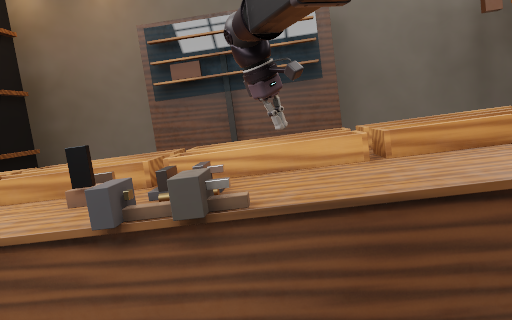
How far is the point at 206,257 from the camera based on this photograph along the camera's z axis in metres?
0.826

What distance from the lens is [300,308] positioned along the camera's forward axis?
824 millimetres

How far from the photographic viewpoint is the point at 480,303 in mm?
794

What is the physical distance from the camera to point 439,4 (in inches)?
136.41

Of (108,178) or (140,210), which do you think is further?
(108,178)

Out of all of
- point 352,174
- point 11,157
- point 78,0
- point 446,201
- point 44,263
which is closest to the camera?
point 446,201

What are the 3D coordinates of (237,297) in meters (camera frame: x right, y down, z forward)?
(-0.040, 0.296, 0.831)

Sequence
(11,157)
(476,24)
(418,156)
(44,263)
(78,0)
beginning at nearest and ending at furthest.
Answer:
(44,263) → (418,156) → (11,157) → (476,24) → (78,0)

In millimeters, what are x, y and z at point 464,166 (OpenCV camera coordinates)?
(500, 16, 924)

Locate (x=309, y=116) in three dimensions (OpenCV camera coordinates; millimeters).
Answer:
(447, -363, 3221)

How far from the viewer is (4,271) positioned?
86.4 cm

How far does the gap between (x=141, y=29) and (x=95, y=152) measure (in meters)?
1.359

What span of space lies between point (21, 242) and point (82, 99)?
3.303 meters

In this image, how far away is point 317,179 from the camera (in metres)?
1.016

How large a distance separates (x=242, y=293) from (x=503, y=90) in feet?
11.942

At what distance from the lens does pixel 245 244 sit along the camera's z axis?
0.816 m

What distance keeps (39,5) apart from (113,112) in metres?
1.238

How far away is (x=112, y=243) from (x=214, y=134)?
249.2cm

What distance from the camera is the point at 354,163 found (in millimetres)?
1206

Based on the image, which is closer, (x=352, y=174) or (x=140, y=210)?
(x=140, y=210)

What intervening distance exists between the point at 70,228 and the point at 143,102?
3.098 meters

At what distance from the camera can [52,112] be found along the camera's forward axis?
12.612ft

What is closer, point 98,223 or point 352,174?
point 98,223
